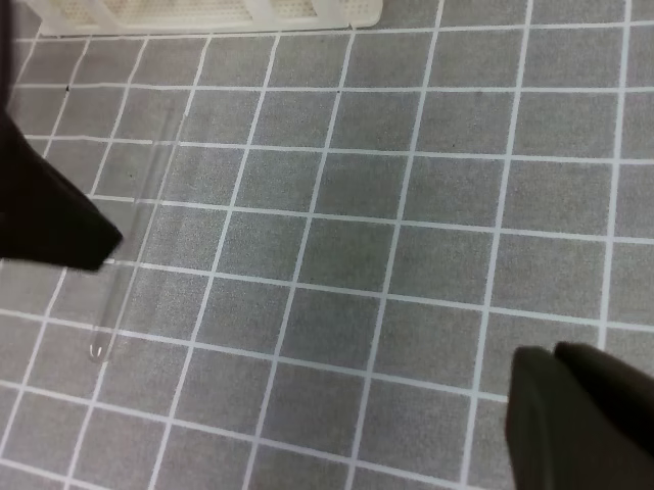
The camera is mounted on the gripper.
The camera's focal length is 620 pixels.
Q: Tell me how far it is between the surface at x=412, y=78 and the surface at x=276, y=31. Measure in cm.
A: 9.5
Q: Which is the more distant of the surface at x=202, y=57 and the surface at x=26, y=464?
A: surface at x=202, y=57
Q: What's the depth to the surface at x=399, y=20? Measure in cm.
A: 35.2
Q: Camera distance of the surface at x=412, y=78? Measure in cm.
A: 33.6
